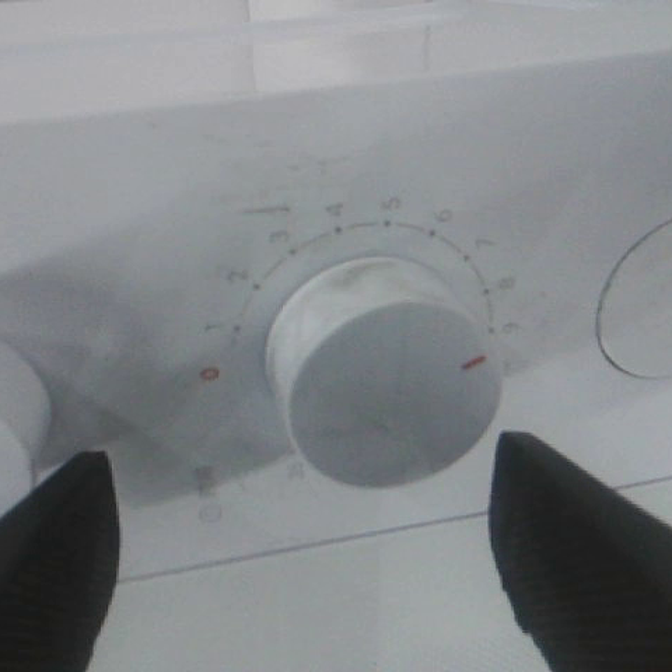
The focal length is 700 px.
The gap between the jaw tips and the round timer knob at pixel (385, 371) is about 28 mm.
